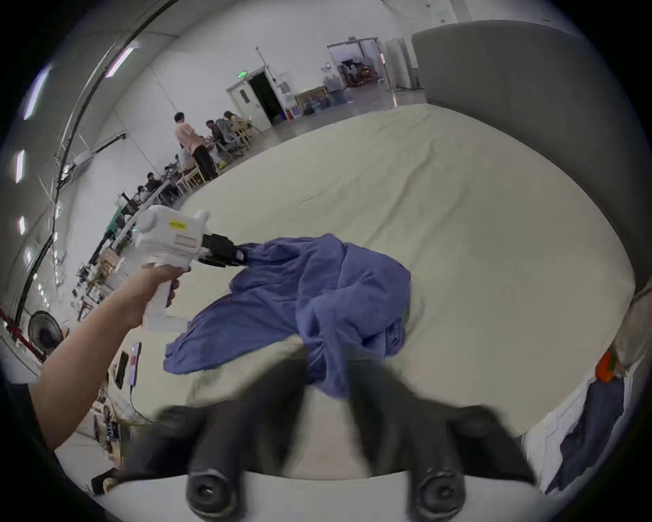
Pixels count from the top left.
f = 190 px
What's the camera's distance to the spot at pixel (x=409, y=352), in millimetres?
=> 217 millimetres
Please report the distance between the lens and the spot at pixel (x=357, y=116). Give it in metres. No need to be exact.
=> 0.98 metres
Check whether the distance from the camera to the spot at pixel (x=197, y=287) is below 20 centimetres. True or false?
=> False
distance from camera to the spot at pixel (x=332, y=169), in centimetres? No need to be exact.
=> 58 centimetres
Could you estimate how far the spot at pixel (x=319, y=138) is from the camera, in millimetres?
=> 874 millimetres
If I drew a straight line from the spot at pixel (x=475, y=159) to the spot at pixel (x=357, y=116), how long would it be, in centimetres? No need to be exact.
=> 88 centimetres
